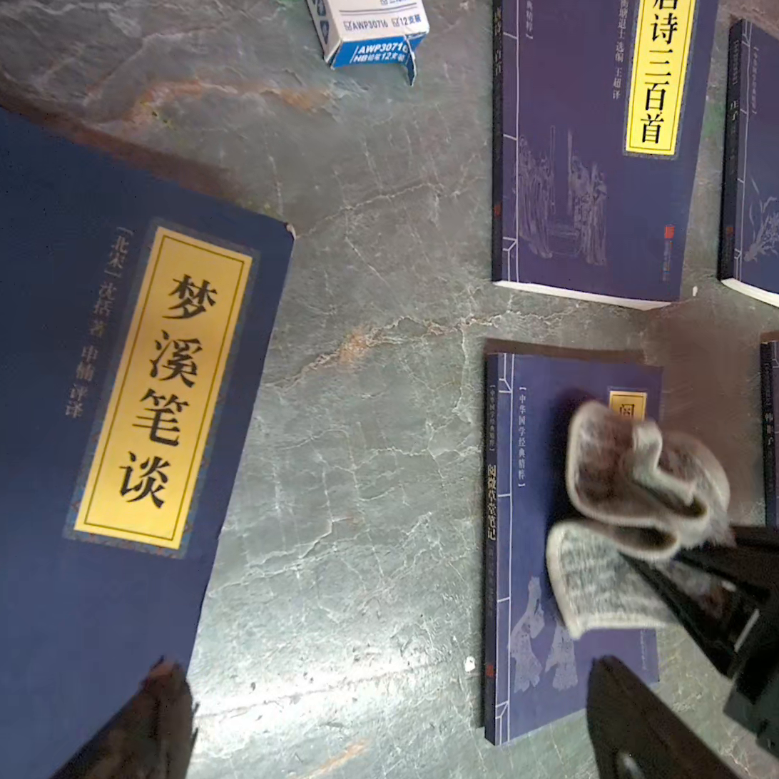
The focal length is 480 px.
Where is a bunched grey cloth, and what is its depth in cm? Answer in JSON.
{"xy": [630, 490], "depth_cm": 25.1}
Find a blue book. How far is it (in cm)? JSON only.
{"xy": [518, 581], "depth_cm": 25.2}
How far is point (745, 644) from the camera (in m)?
0.236
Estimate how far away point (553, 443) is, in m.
0.265
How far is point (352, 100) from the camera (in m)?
0.215
